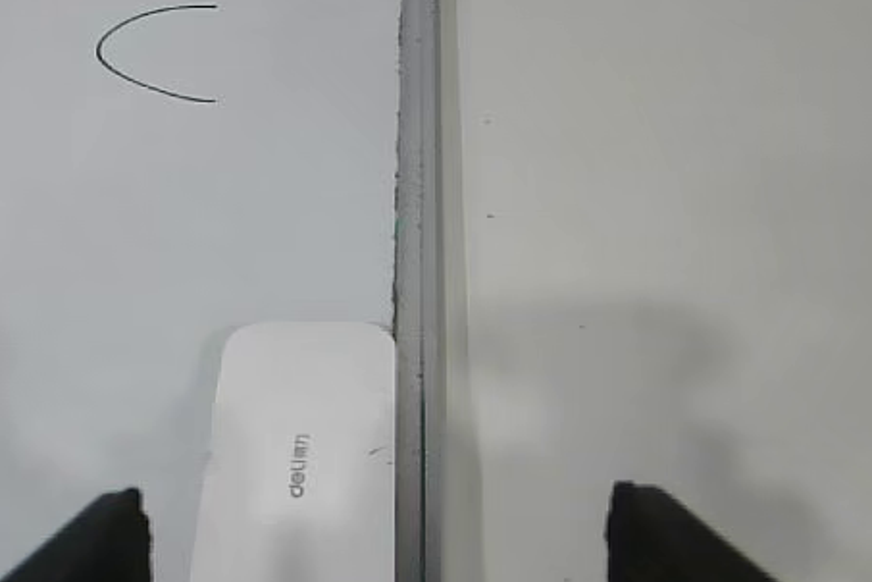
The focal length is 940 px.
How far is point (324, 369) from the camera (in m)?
0.331
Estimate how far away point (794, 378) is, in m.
0.364
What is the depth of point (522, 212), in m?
0.414
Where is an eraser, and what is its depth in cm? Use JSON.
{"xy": [297, 505], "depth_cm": 29.5}
